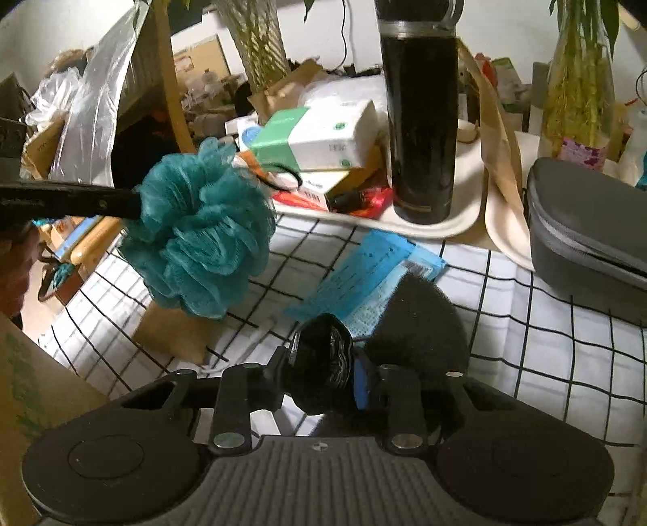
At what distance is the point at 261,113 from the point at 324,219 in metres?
0.284

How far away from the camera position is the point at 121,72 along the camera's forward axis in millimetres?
425

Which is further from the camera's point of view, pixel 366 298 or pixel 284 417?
pixel 366 298

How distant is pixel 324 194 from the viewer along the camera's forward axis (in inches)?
12.49

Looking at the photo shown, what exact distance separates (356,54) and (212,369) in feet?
3.225

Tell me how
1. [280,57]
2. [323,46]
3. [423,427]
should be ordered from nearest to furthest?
[423,427], [280,57], [323,46]

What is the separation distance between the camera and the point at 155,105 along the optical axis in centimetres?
56.6

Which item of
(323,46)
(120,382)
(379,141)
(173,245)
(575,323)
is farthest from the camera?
(323,46)

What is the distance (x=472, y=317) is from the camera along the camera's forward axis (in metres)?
0.223

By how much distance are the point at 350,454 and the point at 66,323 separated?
46.7 centimetres

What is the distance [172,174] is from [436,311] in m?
0.187

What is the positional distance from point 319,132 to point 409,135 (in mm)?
101

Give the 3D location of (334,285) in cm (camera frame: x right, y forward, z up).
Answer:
(1.2, 26.4, -0.4)

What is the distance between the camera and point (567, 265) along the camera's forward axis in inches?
6.67

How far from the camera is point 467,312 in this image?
0.746ft

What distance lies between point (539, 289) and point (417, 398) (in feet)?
0.743

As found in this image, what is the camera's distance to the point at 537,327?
0.656ft

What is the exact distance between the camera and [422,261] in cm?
26.0

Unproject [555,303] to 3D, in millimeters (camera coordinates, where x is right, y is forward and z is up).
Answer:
(207, 208, -19)

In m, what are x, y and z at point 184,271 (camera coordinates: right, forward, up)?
(-0.082, 0.170, 0.006)

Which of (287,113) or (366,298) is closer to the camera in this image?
(366,298)

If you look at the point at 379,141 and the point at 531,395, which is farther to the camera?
the point at 379,141

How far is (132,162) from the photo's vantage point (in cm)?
54.0
